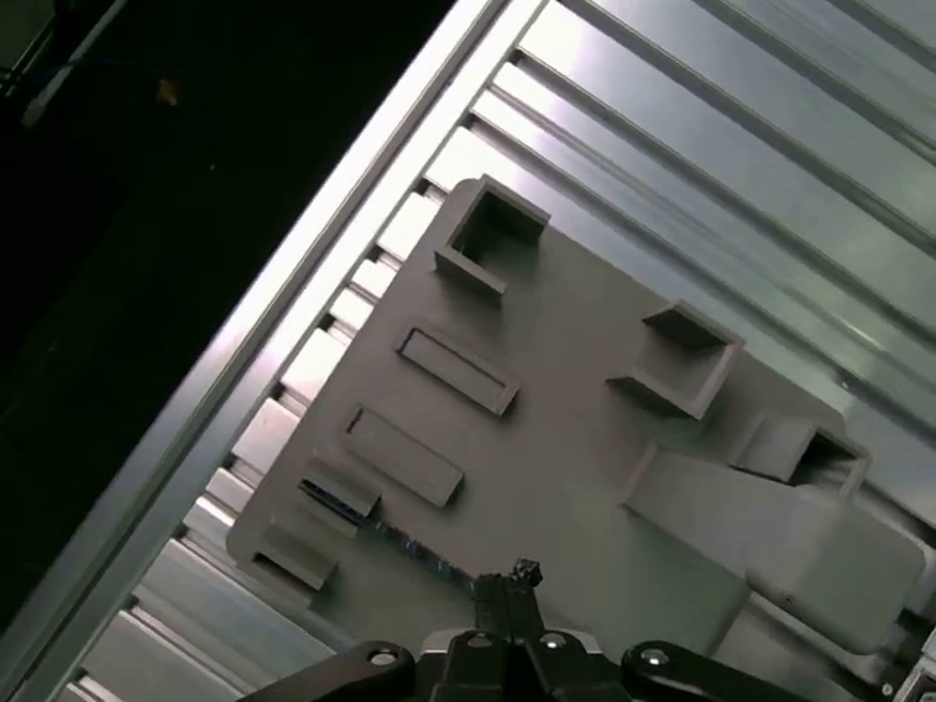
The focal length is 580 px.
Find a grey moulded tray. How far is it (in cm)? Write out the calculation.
Pixel: (486, 423)
Edge pixels: (342, 357), (738, 610)
Span in pixels = sqrt((738 - 342)^2 + (610 - 357)^2) = 470 px
Real span: about 21.8 cm
Depth = focal length * real span / span in pixels = 580 * 21.8 / 470 = 26.9 cm
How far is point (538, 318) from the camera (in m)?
0.267
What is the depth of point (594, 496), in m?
0.265
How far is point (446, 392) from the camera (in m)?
0.265
